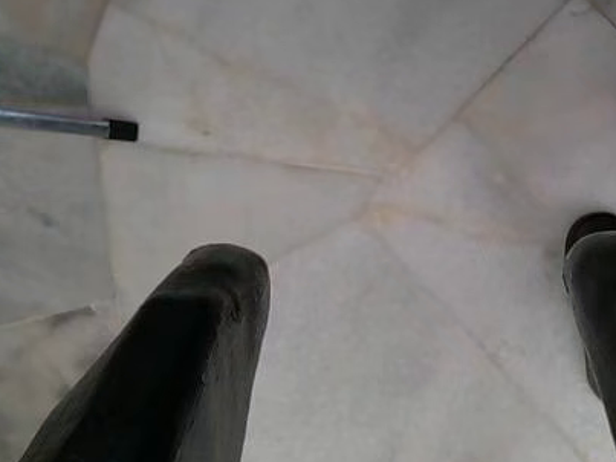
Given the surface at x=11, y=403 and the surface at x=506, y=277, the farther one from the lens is the surface at x=11, y=403.
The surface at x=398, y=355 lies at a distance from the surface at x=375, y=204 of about 16.4 cm.
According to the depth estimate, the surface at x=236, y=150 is 69.5 cm from the camera.
